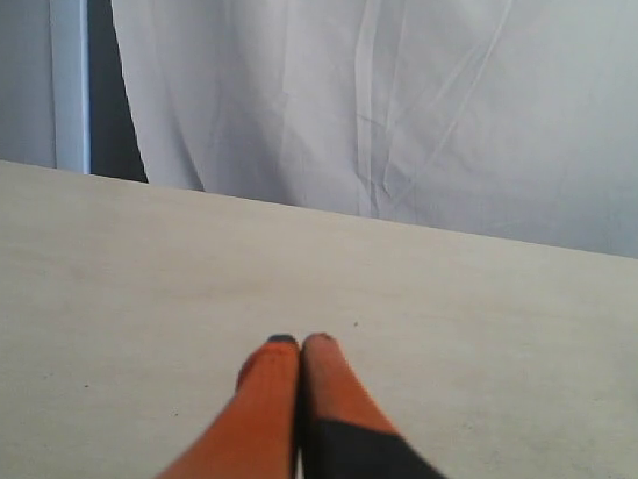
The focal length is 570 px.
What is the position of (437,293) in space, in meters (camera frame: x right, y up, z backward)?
(0.115, -0.052, -0.562)

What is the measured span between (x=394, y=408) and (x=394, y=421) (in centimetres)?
1.2

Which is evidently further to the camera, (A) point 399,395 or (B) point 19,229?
(B) point 19,229

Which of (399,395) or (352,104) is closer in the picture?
(399,395)

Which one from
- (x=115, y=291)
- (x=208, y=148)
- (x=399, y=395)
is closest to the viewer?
(x=399, y=395)

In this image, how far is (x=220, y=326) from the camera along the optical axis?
45.5cm

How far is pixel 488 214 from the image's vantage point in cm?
82.3

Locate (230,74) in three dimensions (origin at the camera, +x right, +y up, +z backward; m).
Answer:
(-0.118, 0.220, -0.757)

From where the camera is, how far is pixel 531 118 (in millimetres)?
759

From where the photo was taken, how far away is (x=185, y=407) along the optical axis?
0.375 metres

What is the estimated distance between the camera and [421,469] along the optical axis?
0.238 ft

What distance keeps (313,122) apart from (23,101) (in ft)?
1.716

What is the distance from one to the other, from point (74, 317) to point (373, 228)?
34.9 centimetres

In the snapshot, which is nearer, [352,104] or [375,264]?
[375,264]

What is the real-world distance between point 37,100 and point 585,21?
0.860 m

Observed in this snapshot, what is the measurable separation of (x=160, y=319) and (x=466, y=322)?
269 mm

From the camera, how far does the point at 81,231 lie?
548mm

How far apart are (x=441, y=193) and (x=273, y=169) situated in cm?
23.9

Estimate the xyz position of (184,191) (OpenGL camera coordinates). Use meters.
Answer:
(-0.159, 0.057, -0.665)

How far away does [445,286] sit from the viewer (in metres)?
0.576

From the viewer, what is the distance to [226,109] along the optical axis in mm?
782

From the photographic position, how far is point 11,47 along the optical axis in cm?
88.0

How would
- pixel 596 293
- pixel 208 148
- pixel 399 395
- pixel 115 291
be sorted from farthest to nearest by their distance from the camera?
pixel 208 148
pixel 596 293
pixel 115 291
pixel 399 395
